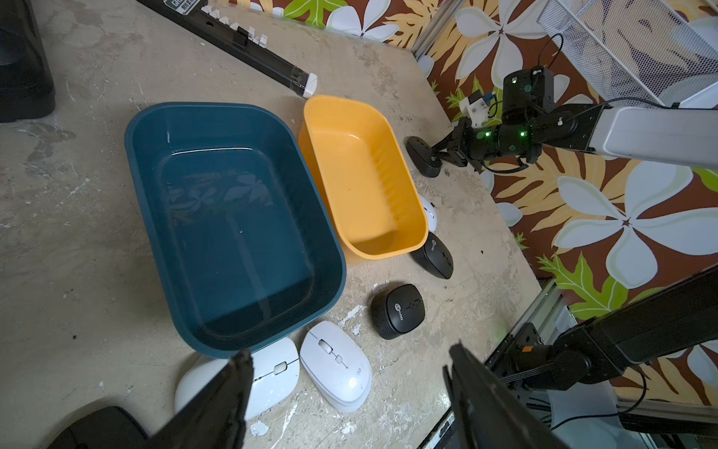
1. By how much, and which way, is the blue bin at pixel (233, 233) off to the side of the gripper?
Left 146 mm.
2. Vertically, in the tool's frame, how far is it from the tool tip's line to the white mouse at pixel (336, 365)?
Down 170 mm.
3. Distance between end-effector fingertips and the yellow bin at pixel (361, 174)?
365 mm.
4. Tell me the along-axis distance from the gripper's tips to the white mouse at pixel (336, 365).
116 mm.
5. Determine whether the white mouse at pixel (336, 365) is positioned to the right of the gripper in the frame. Yes or no?
No.
6. At what distance from the camera does the blue bin at pixel (233, 233) appear?
297 mm.
